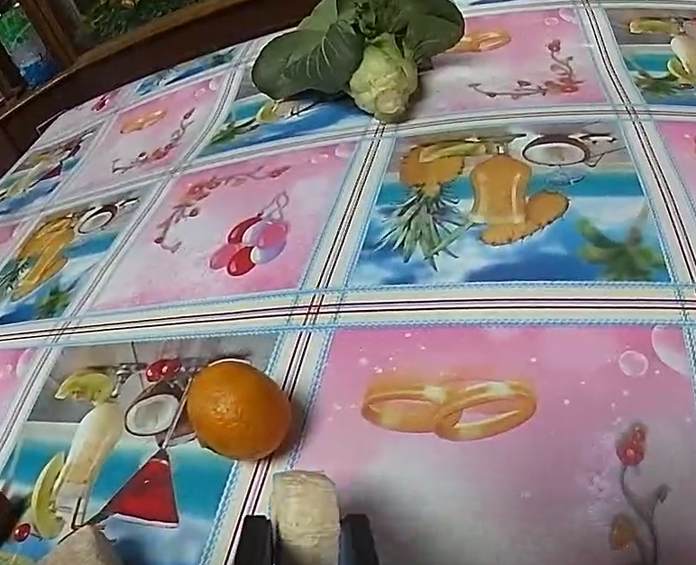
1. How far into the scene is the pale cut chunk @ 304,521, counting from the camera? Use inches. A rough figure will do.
4 inches
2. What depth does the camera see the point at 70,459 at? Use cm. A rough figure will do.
19 centimetres
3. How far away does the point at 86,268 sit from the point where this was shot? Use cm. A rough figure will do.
31 centimetres
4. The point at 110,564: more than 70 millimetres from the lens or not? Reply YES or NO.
YES
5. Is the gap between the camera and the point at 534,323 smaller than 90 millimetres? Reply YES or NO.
NO
